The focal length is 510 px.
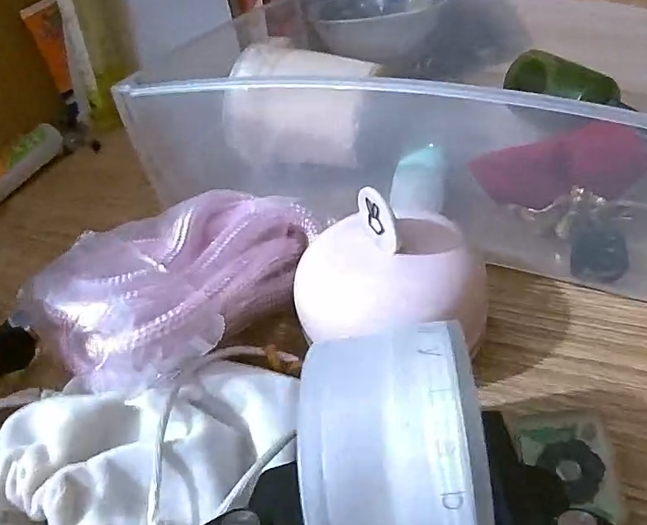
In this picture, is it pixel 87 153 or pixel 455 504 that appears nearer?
pixel 455 504

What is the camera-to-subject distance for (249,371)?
133 mm

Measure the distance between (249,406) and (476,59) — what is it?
250 mm

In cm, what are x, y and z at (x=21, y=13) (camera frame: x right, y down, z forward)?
(-28.9, -23.2, 36.9)

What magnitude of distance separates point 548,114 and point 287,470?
4.51 inches

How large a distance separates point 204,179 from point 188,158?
1.3 cm

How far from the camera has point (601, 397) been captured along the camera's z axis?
12.9 centimetres

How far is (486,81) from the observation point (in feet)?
0.950

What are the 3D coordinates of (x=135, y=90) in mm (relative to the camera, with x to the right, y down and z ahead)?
(-88, -79, 213)

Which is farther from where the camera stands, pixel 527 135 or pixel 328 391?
pixel 527 135

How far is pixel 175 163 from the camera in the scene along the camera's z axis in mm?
238

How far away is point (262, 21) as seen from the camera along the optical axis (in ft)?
0.962

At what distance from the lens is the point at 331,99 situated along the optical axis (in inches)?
6.58

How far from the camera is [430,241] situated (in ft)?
0.473

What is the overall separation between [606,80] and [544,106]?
0.381ft

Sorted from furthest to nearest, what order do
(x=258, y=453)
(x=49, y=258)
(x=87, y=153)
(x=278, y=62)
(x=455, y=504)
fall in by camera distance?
(x=87, y=153), (x=49, y=258), (x=278, y=62), (x=258, y=453), (x=455, y=504)

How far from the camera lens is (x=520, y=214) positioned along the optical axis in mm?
162

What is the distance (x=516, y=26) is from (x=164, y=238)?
219 mm

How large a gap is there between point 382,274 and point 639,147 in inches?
3.21

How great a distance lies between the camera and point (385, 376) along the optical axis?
0.091 meters

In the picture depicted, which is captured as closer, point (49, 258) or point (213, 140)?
point (213, 140)

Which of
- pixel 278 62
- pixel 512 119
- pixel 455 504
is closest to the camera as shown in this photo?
pixel 455 504

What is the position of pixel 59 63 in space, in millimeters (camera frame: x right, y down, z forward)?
(-255, -189, 406)
